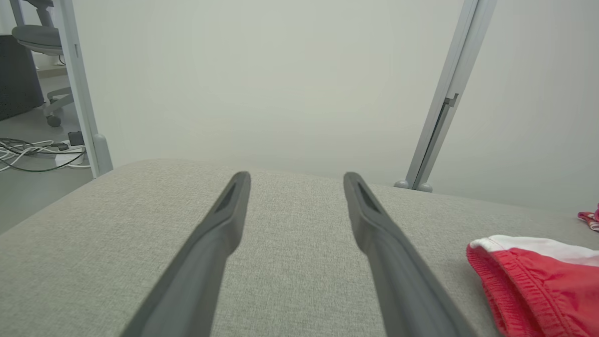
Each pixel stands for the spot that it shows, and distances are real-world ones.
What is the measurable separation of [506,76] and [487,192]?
0.33m

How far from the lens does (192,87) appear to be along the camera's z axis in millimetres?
692

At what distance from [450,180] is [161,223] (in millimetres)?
747

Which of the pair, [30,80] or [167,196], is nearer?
[167,196]

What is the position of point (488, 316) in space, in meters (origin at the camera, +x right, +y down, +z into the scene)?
(0.167, 0.131, 0.211)

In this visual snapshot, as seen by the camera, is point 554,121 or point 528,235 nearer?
point 528,235

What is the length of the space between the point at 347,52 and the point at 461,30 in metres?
0.27

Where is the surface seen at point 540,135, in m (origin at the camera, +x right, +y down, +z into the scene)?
(0.646, -0.088, 0.624)

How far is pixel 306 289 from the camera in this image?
0.732 feet

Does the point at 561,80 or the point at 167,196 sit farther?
the point at 561,80

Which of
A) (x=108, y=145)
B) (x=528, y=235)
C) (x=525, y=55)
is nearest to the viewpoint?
(x=528, y=235)

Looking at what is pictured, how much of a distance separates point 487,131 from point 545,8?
0.975ft

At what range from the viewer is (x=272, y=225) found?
299 millimetres

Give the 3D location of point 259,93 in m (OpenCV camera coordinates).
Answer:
(-0.110, -0.206, 0.671)

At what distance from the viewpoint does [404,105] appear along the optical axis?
0.63m

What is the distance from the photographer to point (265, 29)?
0.60 m

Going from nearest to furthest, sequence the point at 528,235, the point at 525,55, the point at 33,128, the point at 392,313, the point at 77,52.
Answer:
the point at 392,313, the point at 528,235, the point at 525,55, the point at 77,52, the point at 33,128

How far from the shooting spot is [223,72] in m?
0.66

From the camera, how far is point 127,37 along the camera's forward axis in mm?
653

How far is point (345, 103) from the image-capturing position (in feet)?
2.14

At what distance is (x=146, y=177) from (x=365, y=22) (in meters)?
0.56

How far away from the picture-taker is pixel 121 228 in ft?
0.91

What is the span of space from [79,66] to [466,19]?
1065 millimetres
